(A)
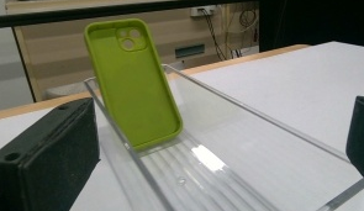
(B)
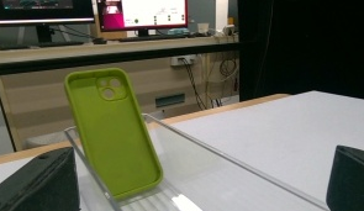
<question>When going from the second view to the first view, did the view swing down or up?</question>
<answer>down</answer>
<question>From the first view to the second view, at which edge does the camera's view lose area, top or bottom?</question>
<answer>bottom</answer>
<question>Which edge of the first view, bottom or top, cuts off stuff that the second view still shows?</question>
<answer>top</answer>
